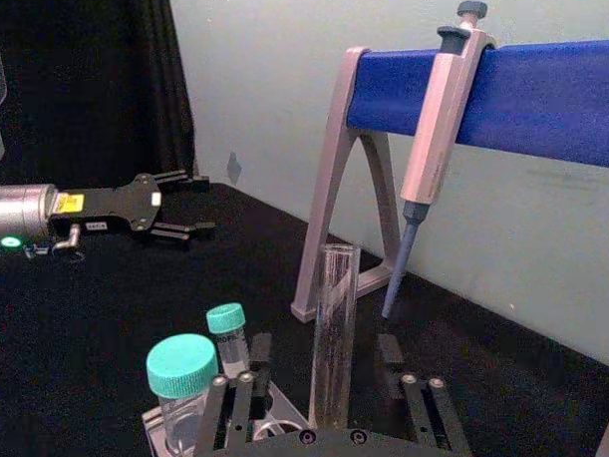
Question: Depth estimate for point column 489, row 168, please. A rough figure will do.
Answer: 16 inches

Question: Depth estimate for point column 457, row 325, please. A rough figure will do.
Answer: 16 inches

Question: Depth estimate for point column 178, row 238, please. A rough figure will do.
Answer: 14 inches

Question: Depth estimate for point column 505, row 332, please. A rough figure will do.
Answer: 16 inches

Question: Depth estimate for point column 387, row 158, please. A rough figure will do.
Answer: 17 inches

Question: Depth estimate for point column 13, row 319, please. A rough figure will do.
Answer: 18 inches

